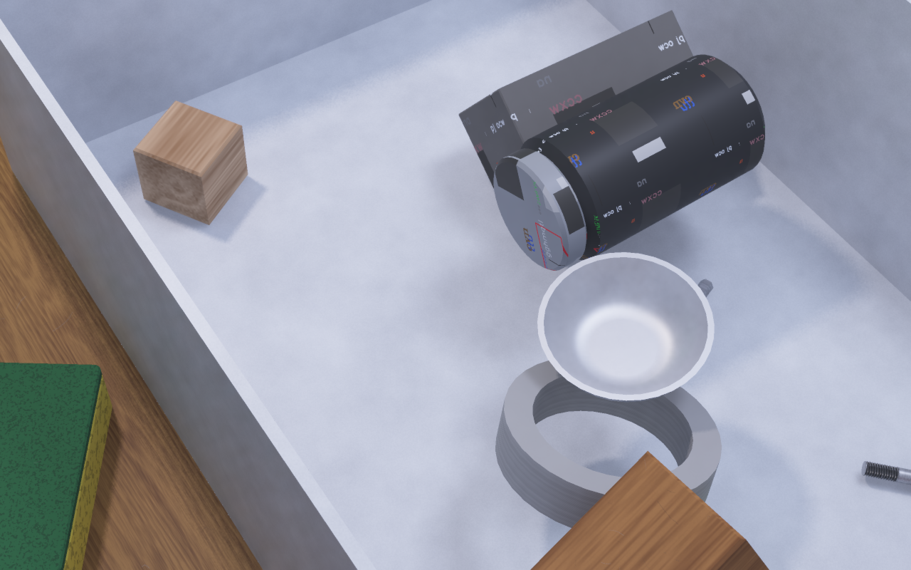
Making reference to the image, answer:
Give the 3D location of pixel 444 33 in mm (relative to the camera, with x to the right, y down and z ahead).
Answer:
(-7, -170, 861)

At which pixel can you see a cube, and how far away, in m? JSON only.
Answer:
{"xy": [191, 162], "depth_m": 0.720}

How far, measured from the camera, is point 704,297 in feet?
2.018

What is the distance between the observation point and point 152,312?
0.570 meters

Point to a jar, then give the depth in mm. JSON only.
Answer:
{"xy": [630, 162], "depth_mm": 644}

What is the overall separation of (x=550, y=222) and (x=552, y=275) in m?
0.103

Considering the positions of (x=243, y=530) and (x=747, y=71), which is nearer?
(x=243, y=530)

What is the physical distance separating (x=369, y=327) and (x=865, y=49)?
308 millimetres

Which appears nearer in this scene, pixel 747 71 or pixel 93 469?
pixel 93 469

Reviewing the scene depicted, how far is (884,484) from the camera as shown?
2.187ft

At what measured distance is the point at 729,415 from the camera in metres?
0.688

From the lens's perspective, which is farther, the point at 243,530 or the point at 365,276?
the point at 365,276

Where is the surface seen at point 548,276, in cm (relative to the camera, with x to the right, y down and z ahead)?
(5.4, -0.5, 73.9)

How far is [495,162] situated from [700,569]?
0.323 m

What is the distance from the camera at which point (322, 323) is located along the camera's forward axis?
0.712m

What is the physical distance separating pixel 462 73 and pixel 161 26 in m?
0.197

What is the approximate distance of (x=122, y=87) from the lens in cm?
77.1

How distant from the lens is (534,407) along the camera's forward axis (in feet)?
1.997

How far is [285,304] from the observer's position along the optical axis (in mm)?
718
